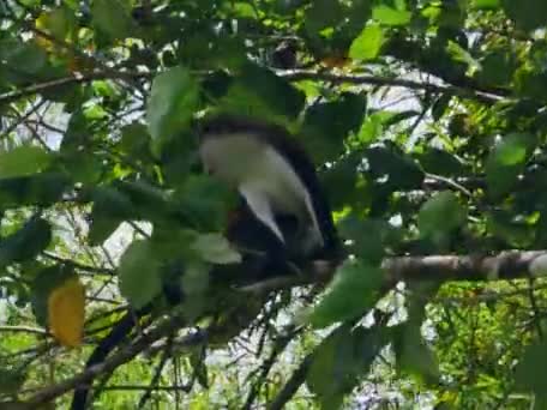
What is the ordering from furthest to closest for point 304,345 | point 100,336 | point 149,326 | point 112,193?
point 304,345 > point 100,336 > point 149,326 > point 112,193

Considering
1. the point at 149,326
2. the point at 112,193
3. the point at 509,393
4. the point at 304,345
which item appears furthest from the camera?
the point at 304,345

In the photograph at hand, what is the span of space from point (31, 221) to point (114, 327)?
0.89 m

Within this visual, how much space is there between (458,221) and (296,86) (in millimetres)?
937

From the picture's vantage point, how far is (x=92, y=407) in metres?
3.18

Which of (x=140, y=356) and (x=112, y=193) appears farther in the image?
(x=140, y=356)

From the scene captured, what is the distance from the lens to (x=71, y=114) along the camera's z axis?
2664 mm

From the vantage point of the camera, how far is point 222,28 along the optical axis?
2.58 m

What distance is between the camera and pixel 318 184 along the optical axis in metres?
2.89

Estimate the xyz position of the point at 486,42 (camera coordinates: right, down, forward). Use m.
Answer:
(0.51, -0.39, 3.16)

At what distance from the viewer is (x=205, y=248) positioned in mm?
1704

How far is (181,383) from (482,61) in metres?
1.01

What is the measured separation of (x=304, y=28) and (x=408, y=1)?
0.33 metres

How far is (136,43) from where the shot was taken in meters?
2.88

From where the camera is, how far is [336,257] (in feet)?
9.89

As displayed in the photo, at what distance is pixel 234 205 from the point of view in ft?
6.60

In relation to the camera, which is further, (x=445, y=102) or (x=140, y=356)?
(x=445, y=102)

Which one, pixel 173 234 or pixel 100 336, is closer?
pixel 173 234

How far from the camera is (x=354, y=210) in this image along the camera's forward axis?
8.42 ft

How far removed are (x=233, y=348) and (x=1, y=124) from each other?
757 mm

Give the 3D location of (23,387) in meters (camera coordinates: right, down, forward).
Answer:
(-0.46, 0.34, 2.48)

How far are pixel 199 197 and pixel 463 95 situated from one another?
120 centimetres

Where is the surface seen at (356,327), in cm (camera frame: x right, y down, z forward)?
(11, 17, 180)
